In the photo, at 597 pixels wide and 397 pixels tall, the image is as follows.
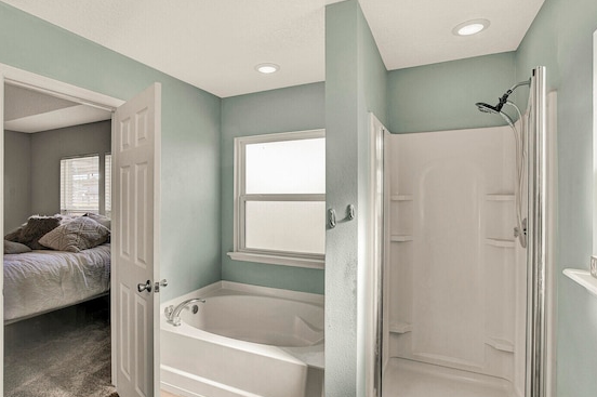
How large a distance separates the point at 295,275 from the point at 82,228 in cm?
262

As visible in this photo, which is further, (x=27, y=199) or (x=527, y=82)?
(x=27, y=199)

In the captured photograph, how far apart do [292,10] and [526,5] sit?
1255 millimetres

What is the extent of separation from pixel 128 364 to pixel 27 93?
316 cm

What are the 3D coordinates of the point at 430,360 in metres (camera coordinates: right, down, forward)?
(1.03, 1.27, 2.57)

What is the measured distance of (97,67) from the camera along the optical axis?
2.12 m

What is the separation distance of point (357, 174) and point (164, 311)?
6.48 ft

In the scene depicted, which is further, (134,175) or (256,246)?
(256,246)

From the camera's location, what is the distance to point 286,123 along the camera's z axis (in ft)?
10.2

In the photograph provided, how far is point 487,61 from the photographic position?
8.11ft

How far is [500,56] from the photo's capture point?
96.3 inches

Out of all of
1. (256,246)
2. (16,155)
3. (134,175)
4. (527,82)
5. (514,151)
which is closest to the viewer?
(527,82)

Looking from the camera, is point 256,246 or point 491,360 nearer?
point 491,360

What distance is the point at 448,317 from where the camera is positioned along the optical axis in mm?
2545

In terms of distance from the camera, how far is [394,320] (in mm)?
2650

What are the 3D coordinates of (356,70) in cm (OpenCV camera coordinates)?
(29, -66, 171)

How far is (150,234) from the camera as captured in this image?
1771 mm

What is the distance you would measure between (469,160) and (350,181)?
131 cm

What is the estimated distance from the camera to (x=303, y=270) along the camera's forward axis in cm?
304

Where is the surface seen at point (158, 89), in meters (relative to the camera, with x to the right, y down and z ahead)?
(-0.78, -0.60, 1.78)

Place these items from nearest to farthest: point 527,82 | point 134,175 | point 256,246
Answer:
point 527,82
point 134,175
point 256,246

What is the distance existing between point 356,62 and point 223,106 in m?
2.04

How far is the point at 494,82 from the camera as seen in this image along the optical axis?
246 centimetres
